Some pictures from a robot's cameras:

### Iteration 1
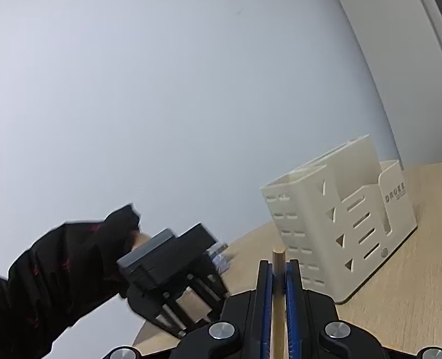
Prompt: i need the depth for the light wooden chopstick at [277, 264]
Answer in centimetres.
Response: I'd estimate 11.9 centimeters.

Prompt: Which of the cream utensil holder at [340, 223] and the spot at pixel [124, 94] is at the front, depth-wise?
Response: It's the cream utensil holder at [340, 223].

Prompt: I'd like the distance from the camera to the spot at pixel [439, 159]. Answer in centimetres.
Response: 110.4 centimeters from the camera.

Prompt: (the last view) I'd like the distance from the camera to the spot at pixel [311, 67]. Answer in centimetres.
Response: Approximately 125.0 centimeters.

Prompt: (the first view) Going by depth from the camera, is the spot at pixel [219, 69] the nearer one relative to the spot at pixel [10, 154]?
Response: nope


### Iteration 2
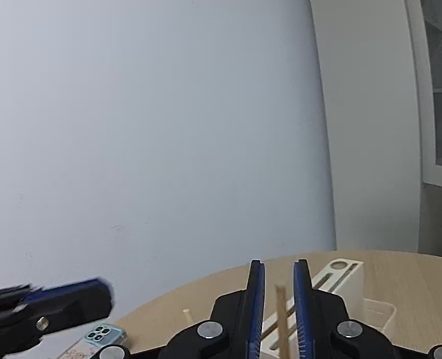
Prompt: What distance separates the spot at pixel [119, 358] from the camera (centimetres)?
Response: Close to 6.9 centimeters.

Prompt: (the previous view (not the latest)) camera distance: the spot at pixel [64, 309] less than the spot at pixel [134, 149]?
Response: yep

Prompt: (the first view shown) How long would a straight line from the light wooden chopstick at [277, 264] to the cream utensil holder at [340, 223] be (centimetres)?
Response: I'd say 28.2 centimeters.

